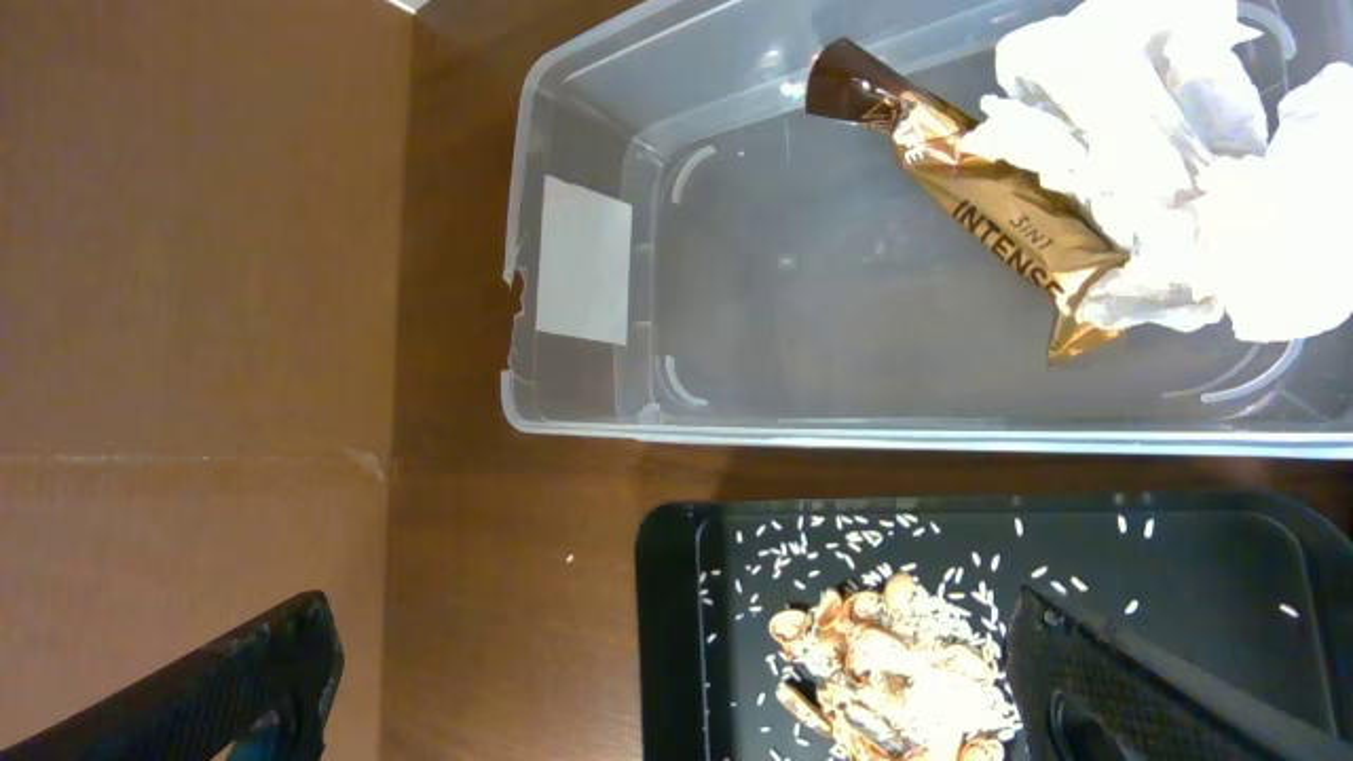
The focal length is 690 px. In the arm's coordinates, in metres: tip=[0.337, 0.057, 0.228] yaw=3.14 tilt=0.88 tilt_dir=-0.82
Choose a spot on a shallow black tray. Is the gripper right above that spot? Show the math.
Shallow black tray: at (1242, 552)
Where the gripper would land: (1042, 535)
Gap right in the picture ~ 0.061 m
Gap up in the picture ~ -0.002 m
Picture right, in the arm's axes = (cos(yaw), sin(yaw)) = (cos(3.14), sin(3.14)) = (-1.000, 0.002)
Picture up, in the arm's axes = (-sin(yaw), cos(yaw)) = (-0.002, -1.000)
Move = gap right * picture right + gap up * picture up = 0.061 * (-1.000, 0.002) + (-0.002) * (-0.002, -1.000) = (-0.061, 0.002) m
Goal = tip + move = (0.337, 0.057) + (-0.061, 0.002) = (0.276, 0.059) m
Distance to move = sqrt((-0.061)**2 + 0.002**2) = 0.061 m
Lined up (within 0.02 m)? 0.061 >= 0.02, so no
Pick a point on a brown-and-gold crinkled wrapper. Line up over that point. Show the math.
Brown-and-gold crinkled wrapper: at (1026, 220)
Where the gripper would land: (1042, 535)
Gap right in the picture ~ 0.008 m, after correcting for the viewing angle (in raw pixels, the point is left of the landing spot)
Gap up in the picture ~ 0.119 m
Picture right, in the arm's axes = (cos(yaw), sin(yaw)) = (cos(3.14), sin(3.14)) = (-1.000, 0.002)
Picture up, in the arm's axes = (-sin(yaw), cos(yaw)) = (-0.002, -1.000)
Move = gap right * picture right + gap up * picture up = 0.008 * (-1.000, 0.002) + 0.119 * (-0.002, -1.000) = (-0.008, -0.119) m
Goal = tip + move = (0.337, 0.057) + (-0.008, -0.119) = (0.329, -0.062) m
Distance to move = sqrt((-0.008)**2 + (-0.119)**2) = 0.119 m
Lined up to begin with (within 0.02 m)? 0.119 >= 0.02, so no
